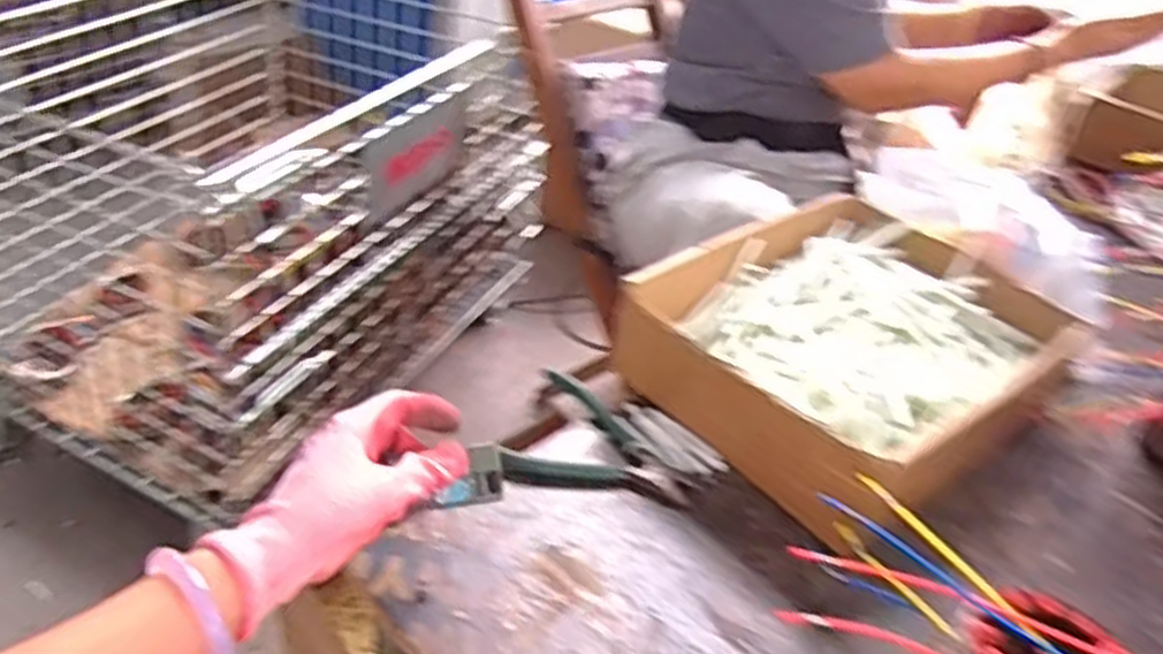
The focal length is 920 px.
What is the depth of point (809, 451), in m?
0.716
